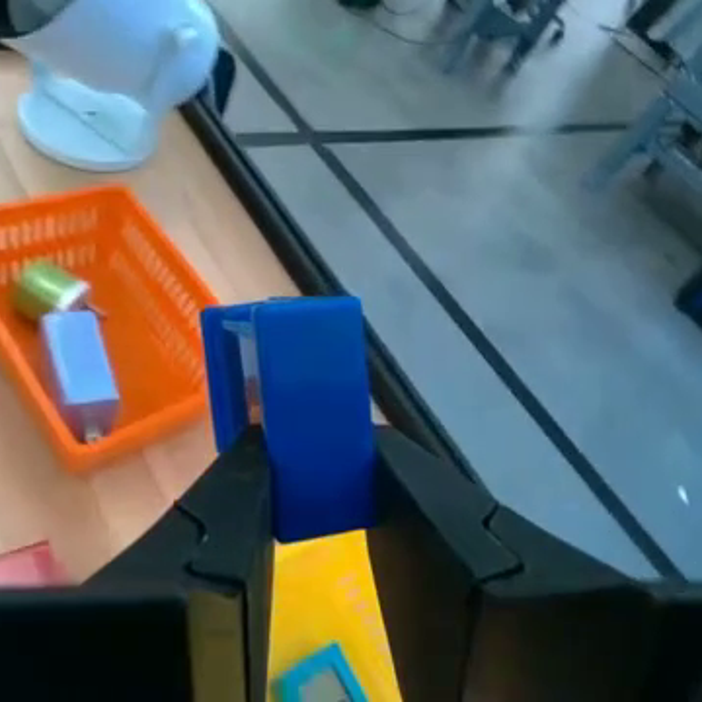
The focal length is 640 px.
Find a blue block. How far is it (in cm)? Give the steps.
Location: (293, 390)
Edges: (280, 299), (305, 540)
Apparent size = √((305 − 280)² + (540 − 299)²) = 242 px
Actual size ≈ 3.5 cm
Depth = focal length × actual size / apparent size = 640 × 3.5 / 242 = 9.3 cm
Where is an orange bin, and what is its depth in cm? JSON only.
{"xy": [65, 293], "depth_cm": 34.6}
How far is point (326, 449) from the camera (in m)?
0.091
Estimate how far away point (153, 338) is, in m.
0.386
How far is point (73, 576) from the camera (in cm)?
29.0
